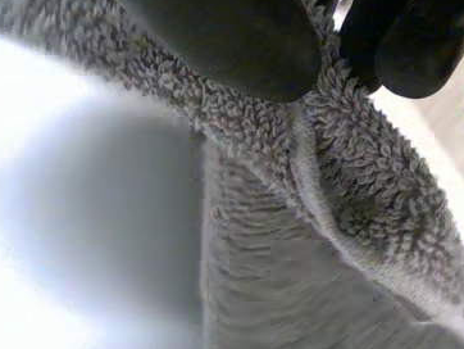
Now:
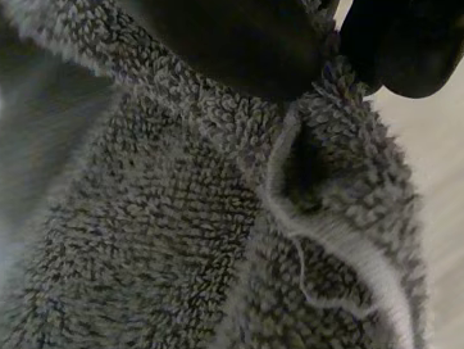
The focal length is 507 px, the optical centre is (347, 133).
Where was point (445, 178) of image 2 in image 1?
out of view
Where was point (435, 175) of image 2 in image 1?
out of view
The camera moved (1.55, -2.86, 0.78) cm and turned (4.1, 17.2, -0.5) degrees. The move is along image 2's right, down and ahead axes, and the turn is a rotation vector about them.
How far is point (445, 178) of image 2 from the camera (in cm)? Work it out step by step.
Same point in image 1: out of view, so can't triangulate
Estimated depth ≈ 62.1 cm
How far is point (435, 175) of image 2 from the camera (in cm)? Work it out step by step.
Same point in image 1: out of view, so can't triangulate
Estimated depth ≈ 62.8 cm
